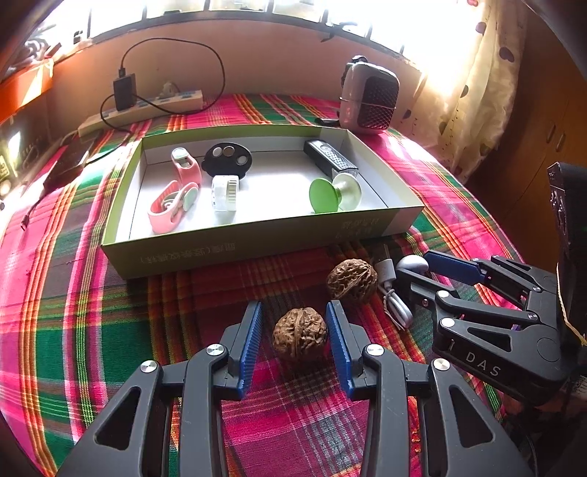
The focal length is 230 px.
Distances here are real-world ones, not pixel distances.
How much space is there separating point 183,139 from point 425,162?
0.40m

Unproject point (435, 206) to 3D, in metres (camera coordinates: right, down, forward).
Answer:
(0.186, -0.057, 0.250)

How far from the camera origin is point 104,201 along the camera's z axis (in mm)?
159

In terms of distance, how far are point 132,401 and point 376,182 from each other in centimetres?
25.9

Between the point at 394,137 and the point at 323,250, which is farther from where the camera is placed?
the point at 394,137

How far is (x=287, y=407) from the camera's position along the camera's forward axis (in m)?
0.10

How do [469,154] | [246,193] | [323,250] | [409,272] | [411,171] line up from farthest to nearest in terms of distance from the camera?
[469,154] > [411,171] > [246,193] > [323,250] > [409,272]

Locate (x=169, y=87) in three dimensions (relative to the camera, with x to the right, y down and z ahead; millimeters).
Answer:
(-237, -311, 301)

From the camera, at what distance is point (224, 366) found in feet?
0.24

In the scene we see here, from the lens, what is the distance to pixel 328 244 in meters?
0.17

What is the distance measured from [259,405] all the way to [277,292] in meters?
0.07

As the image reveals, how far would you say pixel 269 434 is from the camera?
0.09m

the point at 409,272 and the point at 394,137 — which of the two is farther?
the point at 394,137

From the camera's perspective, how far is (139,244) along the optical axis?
0.333 feet

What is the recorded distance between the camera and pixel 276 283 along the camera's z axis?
0.468 ft

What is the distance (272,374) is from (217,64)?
55.3 cm

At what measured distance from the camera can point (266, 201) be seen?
0.616ft

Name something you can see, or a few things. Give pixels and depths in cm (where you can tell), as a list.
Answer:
- charger [124,92]
- shallow green box [257,246]: 13.8 cm
- brown walnut [300,336]: 10.4 cm
- curtain [477,92]
- white cable [392,295]
